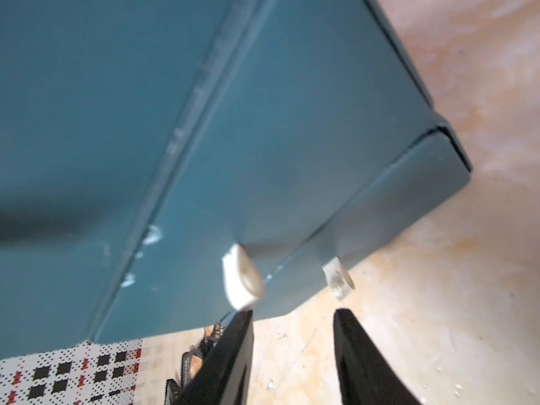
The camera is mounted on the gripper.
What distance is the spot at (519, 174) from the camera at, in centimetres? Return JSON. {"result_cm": 11.1}
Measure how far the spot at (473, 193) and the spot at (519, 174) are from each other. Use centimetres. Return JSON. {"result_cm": 2.2}
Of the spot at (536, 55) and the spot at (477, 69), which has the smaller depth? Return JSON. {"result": "spot at (536, 55)"}
